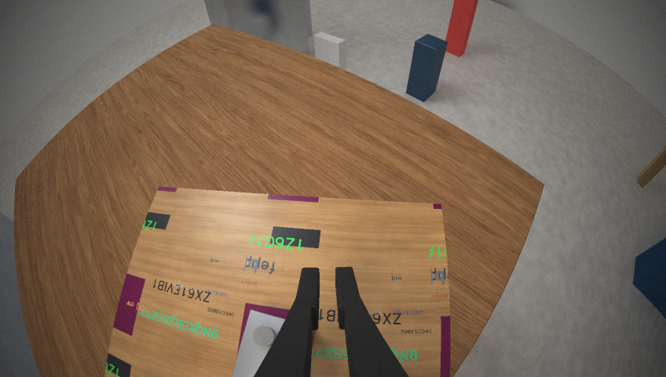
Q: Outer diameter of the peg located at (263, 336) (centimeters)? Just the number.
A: 1.8
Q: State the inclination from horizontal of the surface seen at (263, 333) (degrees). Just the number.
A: 0
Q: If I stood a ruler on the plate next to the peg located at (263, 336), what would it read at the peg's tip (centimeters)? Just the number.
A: 0.9
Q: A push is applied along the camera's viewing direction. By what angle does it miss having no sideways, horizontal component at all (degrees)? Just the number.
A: 33
